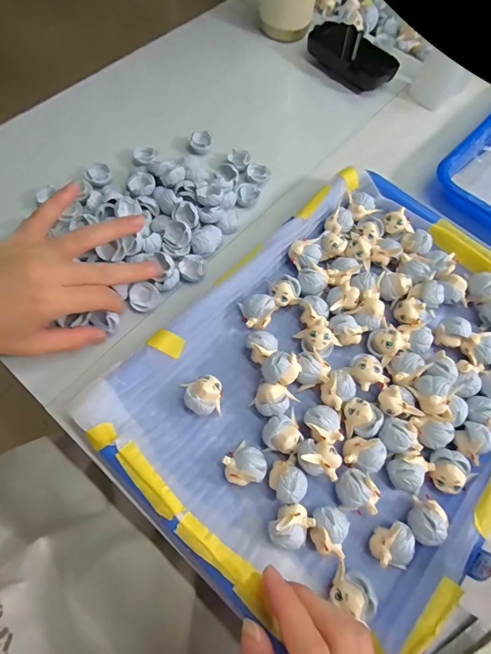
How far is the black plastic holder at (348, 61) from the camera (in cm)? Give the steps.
Opposite edges: (314, 26), (384, 84)
Actual size ≈ 10.9 cm
Apparent size = √((384 − 314)² + (84 − 26)²) = 91 px
Focal length ≈ 360 px
Depth = focal length × actual size ÷ apparent size = 360 × 10.9 ÷ 91 = 43.1 cm
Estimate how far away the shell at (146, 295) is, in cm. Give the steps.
Opposite edges: (127, 297), (161, 297)
Actual size ≈ 2.8 cm
Apparent size = 161 − 127 = 34 px
Depth = focal length × actual size ÷ apparent size = 360 × 2.8 ÷ 34 = 29.6 cm
